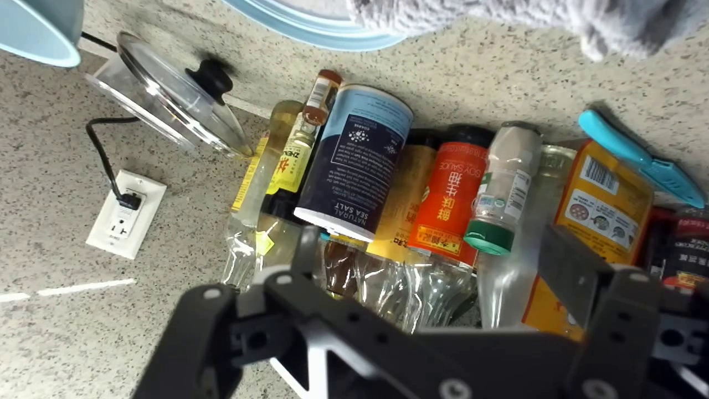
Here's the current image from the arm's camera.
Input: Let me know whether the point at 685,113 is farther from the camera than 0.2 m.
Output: yep
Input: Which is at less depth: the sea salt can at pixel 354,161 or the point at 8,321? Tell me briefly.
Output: the sea salt can at pixel 354,161
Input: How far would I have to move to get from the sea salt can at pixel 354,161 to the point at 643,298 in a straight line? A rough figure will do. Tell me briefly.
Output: 0.29 m or so.
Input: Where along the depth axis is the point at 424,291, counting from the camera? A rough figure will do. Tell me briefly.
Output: Roughly 0.48 m.
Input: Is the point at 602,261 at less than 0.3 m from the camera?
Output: yep
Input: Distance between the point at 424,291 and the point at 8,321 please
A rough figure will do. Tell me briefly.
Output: About 0.55 m apart.
